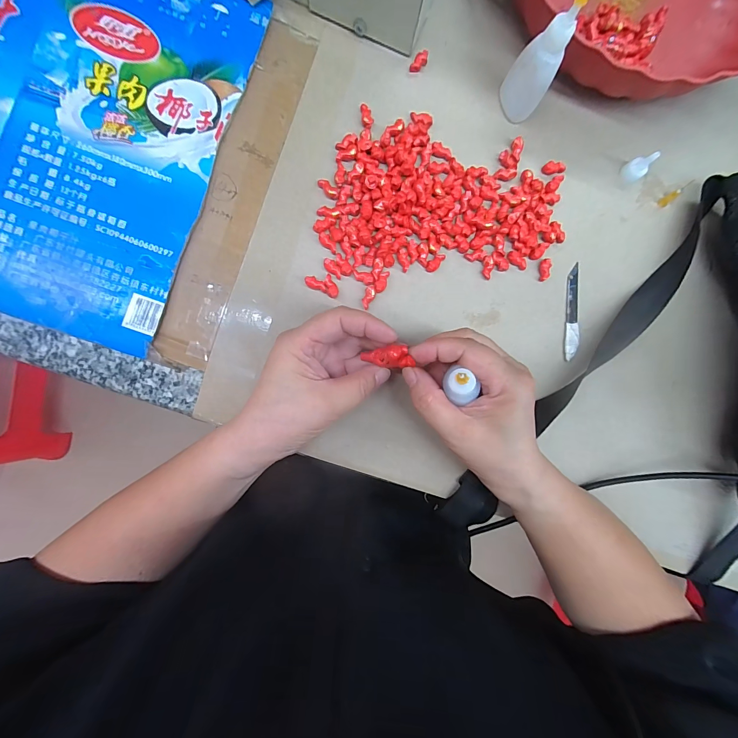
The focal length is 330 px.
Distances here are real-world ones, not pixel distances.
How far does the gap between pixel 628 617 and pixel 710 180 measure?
0.344 meters

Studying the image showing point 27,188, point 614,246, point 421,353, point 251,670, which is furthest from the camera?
point 614,246

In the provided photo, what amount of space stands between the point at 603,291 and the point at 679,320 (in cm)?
6.2

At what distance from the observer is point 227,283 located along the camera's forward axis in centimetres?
25.8

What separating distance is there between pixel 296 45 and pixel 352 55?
0.044 meters

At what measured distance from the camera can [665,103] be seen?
28.9cm

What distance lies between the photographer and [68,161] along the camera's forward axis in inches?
9.67

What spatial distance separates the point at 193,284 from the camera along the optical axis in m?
0.257

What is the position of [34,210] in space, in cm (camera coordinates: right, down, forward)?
(-24.4, -11.6, 24.2)

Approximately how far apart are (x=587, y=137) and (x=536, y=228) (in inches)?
4.04

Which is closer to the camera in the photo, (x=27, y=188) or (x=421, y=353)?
(x=421, y=353)

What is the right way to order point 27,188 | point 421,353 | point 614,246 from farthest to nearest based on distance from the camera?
point 614,246 > point 27,188 > point 421,353

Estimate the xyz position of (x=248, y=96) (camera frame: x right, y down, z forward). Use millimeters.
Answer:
(-93, -211, 258)

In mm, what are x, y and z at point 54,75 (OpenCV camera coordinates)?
(-230, -214, 242)

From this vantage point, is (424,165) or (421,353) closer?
(421,353)

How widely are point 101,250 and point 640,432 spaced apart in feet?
1.513

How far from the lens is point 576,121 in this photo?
28.4 cm

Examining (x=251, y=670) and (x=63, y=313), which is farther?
(x=63, y=313)

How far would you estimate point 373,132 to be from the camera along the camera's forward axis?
0.263 meters

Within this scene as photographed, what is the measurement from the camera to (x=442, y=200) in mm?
265

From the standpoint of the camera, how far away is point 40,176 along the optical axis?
24.3 centimetres

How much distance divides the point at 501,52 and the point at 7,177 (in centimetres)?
39.4

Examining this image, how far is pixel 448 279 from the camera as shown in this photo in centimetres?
27.3
